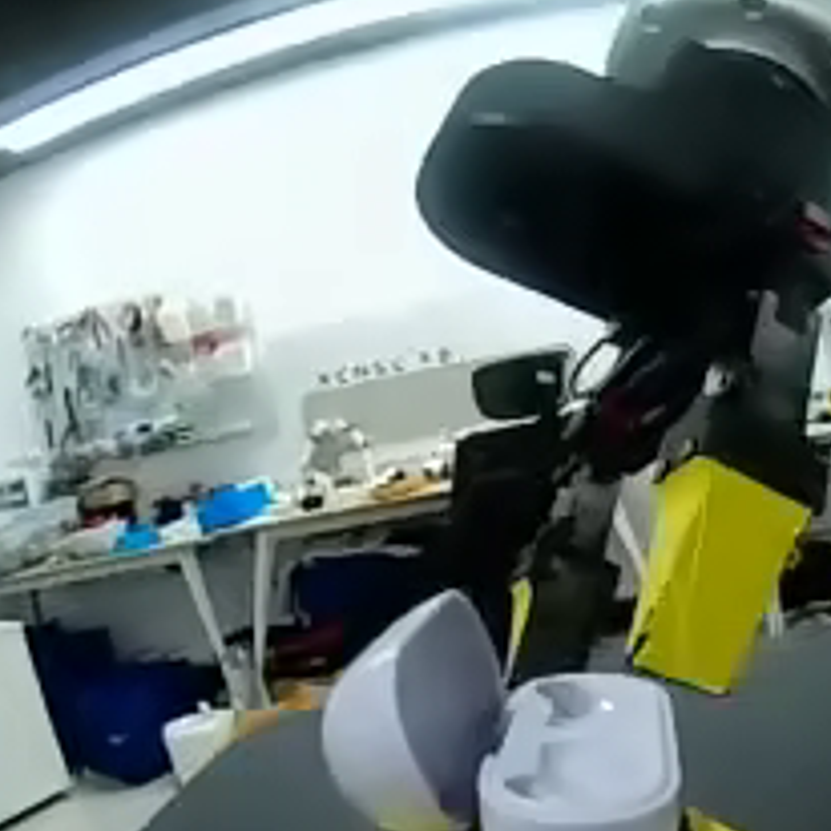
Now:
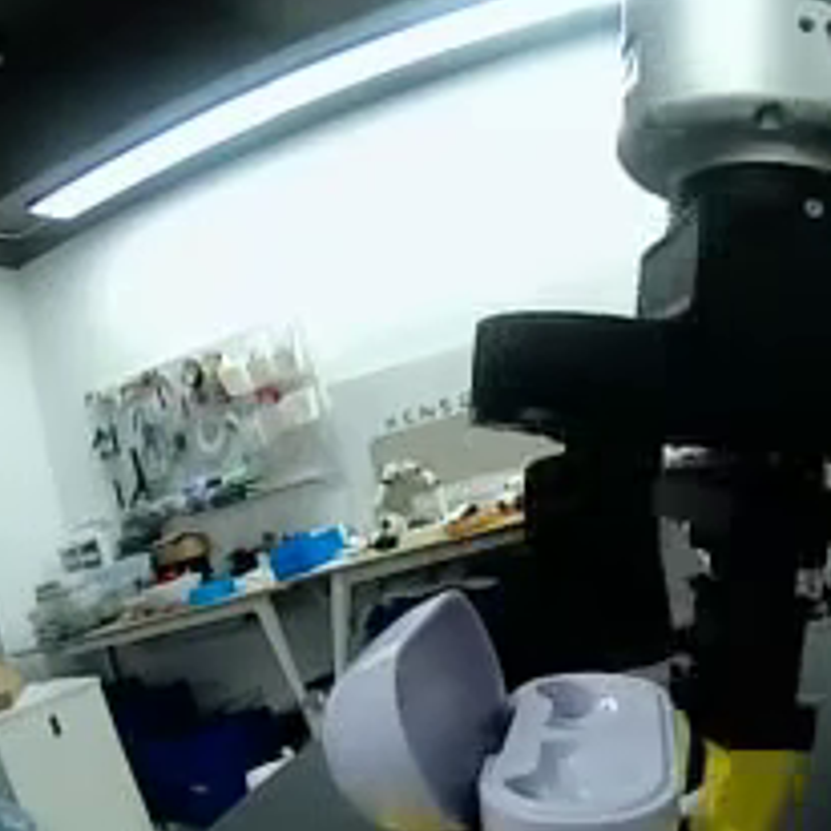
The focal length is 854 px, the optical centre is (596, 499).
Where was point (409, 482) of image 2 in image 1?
[338, 440]
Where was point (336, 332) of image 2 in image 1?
[277, 285]
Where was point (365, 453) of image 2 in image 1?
[296, 408]
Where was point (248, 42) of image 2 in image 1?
out of view
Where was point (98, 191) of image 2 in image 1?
[55, 124]
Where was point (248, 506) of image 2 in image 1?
[176, 454]
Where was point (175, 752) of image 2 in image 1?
[93, 701]
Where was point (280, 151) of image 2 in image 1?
[237, 99]
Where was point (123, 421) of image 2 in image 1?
[58, 361]
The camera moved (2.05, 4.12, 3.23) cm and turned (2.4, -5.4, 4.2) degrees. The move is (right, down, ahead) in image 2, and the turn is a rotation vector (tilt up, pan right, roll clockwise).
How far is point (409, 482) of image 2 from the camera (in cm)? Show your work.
Same point in image 1: (338, 440)
Lens distortion: too large to triangulate
Depth ≈ 311.9 cm
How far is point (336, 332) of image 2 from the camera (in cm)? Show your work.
Same point in image 1: (277, 285)
Lens distortion: too large to triangulate
Depth ≈ 321.2 cm
